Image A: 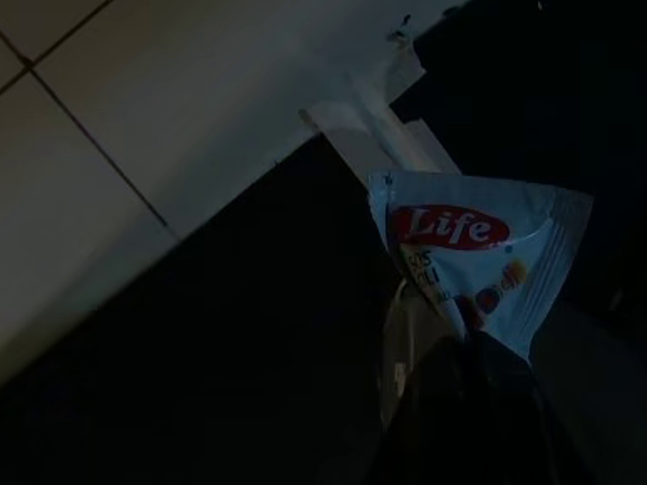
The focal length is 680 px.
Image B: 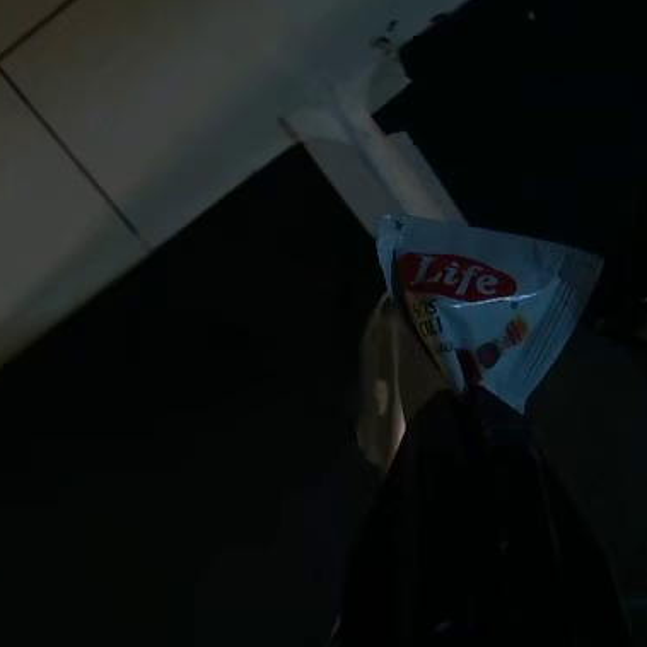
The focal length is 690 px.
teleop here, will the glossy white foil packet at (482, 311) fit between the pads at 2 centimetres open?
no
